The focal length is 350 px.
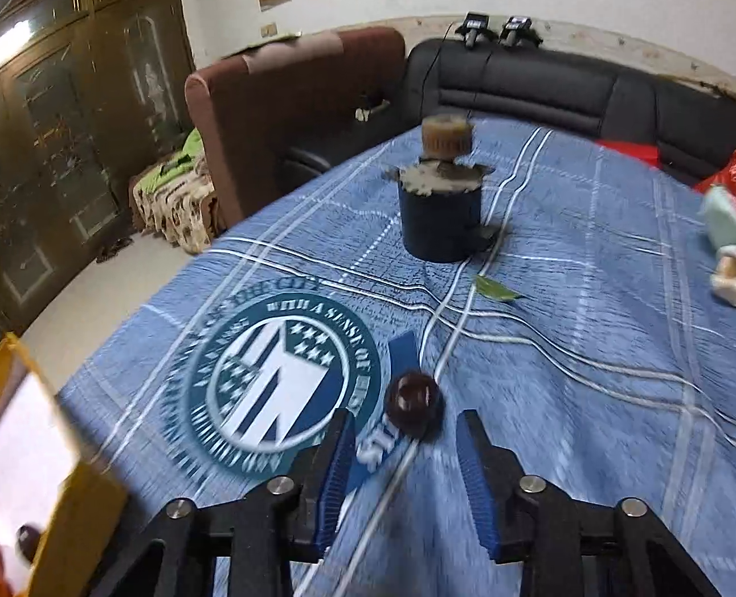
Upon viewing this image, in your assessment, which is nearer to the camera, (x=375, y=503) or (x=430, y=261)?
(x=375, y=503)

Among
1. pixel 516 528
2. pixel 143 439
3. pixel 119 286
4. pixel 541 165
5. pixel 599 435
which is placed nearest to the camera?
pixel 516 528

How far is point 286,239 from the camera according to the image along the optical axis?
10.40 inches

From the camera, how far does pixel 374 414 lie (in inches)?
6.27

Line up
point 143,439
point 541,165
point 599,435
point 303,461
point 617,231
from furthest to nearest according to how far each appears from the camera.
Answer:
point 541,165
point 617,231
point 143,439
point 599,435
point 303,461

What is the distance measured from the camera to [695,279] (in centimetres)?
18.1

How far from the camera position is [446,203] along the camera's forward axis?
0.206 m

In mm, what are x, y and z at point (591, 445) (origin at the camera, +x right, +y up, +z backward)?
(97, -63, -120)

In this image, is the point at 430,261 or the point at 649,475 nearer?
the point at 649,475

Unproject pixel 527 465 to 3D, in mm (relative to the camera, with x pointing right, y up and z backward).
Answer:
(66, -70, -124)

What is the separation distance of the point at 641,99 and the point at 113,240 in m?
3.318

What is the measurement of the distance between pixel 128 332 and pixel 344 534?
0.218 m

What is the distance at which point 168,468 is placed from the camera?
150 millimetres

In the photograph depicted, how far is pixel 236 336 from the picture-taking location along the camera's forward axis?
8.14 inches

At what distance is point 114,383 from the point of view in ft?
0.630

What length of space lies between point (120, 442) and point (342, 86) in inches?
54.94

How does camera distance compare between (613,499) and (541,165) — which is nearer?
(613,499)

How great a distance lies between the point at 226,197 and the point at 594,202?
47.54 inches

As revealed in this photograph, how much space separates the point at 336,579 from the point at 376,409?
0.082 metres

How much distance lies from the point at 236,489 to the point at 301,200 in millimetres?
242

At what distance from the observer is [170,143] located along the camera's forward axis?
245.4 cm

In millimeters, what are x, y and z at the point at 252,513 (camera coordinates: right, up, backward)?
(-27, -47, -64)

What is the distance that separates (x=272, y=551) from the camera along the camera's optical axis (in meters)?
0.053
